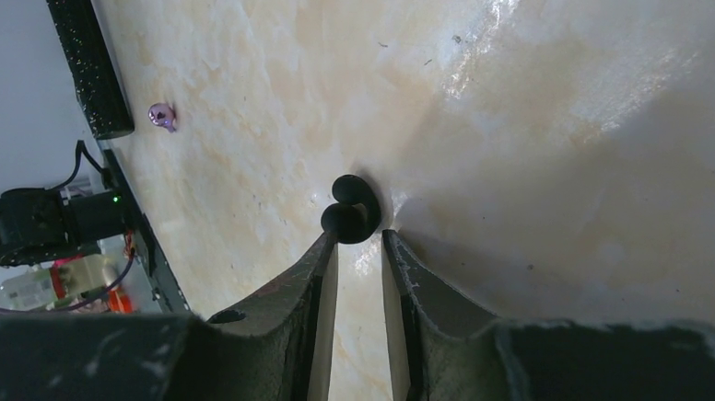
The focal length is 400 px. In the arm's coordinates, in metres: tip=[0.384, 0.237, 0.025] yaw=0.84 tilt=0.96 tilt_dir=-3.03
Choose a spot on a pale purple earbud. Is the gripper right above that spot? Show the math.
Pale purple earbud: at (160, 111)
Where the gripper would land: (361, 237)
Error right in the picture ≈ -0.242 m
Error up in the picture ≈ 0.025 m
Picture right, in the arm's axes = (cos(yaw), sin(yaw)) = (cos(0.84), sin(0.84)) = (0.667, 0.745)
Picture up, in the arm's axes = (-sin(yaw), cos(yaw)) = (-0.745, 0.667)
Move = error right × picture right + error up × picture up = -0.242 × (0.667, 0.745) + 0.025 × (-0.745, 0.667) = (-0.180, -0.164) m
New position = tip + move = (0.384, 0.237) + (-0.180, -0.164) = (0.204, 0.073) m
Length of the move = √((-0.180)² + (-0.164)²) = 0.244 m
Lined up (within 0.02 m)? 0.244 ≥ 0.02, so no
